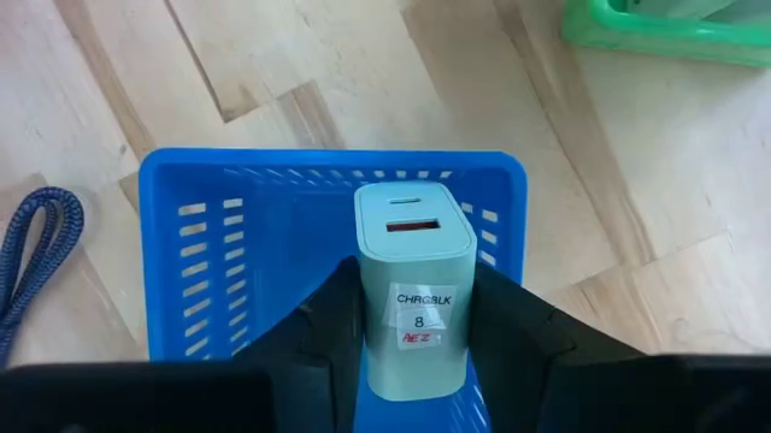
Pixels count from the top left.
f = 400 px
Of the pale charger block and the blue basket, the one nearer the lens is the pale charger block.
